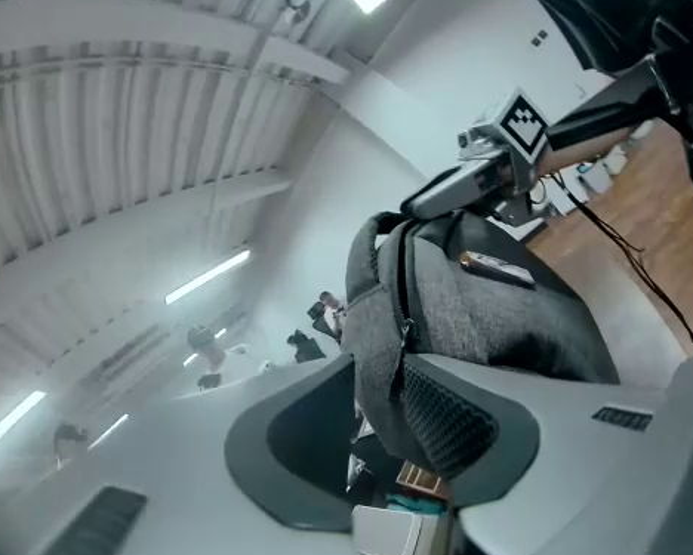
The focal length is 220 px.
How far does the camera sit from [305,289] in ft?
13.194

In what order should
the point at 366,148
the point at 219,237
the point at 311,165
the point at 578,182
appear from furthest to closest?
1. the point at 219,237
2. the point at 311,165
3. the point at 366,148
4. the point at 578,182

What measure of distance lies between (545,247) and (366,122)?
87.68 inches

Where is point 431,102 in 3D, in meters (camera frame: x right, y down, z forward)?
(0.826, -1.754, 1.721)

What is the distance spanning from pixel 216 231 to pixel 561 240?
416.9cm

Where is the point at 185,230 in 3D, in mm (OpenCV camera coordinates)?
(-1992, -516, 2464)

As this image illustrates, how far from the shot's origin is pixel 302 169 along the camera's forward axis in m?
2.835

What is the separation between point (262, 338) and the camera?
220.00 inches

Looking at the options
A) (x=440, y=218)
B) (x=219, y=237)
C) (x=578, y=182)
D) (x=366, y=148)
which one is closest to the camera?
(x=440, y=218)

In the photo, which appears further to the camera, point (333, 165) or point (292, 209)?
point (292, 209)

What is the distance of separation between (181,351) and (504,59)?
6600 mm

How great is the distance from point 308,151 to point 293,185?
578mm

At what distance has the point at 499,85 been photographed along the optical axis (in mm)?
1331

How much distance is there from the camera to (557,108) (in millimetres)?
1173

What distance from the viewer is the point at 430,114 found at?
1.707 metres

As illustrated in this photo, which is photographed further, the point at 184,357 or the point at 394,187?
the point at 184,357

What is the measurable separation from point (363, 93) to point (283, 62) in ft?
3.281

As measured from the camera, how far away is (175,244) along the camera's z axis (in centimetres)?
249.6

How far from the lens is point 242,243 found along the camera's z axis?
399.7cm

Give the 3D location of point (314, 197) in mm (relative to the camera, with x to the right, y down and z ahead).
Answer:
(-470, -1120, 3033)

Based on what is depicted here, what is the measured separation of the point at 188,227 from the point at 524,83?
13.155 ft

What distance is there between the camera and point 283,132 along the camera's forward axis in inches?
96.57

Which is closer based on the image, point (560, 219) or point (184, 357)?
point (560, 219)
